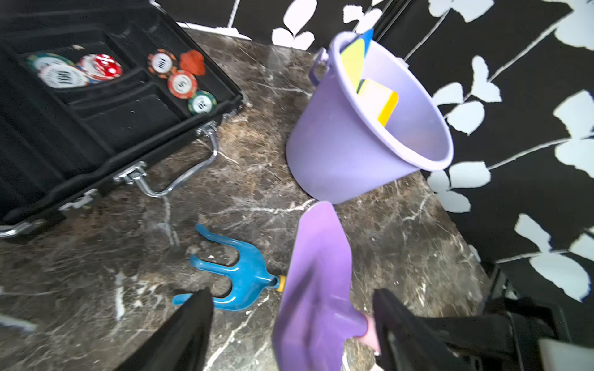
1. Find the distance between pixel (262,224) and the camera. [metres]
0.297 metres
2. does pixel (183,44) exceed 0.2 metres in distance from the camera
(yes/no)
Yes
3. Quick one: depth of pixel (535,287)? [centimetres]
52.4 centimetres
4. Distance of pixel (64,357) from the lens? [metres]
0.166 metres
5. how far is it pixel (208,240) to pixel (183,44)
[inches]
11.9 inches
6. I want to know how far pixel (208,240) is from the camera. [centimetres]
25.4 centimetres
